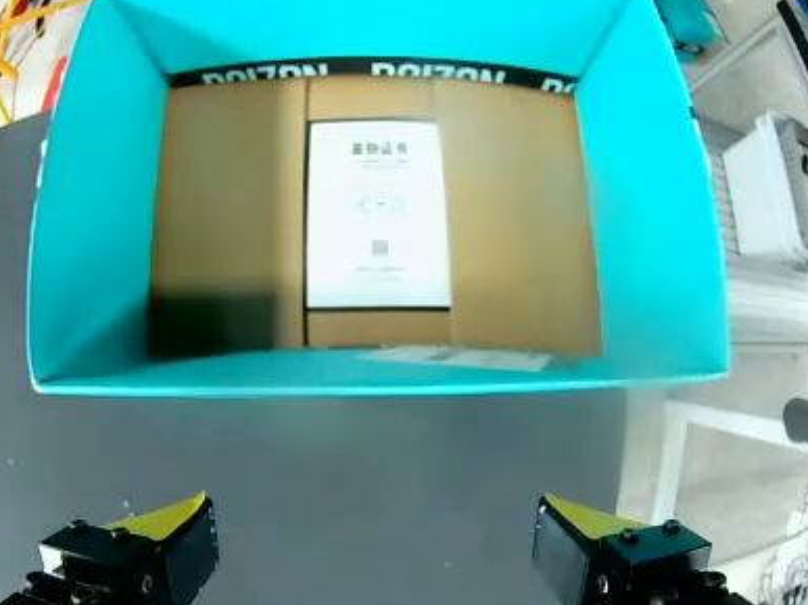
1. Give me the depth of the teal box. Measure in cm. Round it. Tell me briefly.
24 cm, roughly.
2. Does the white label measure wider than 5 cm across?
yes
3. What depth would a depth sensor at the camera report for the white label (cm)? Round it. Tell me briefly.
The white label sits about 35 cm away.
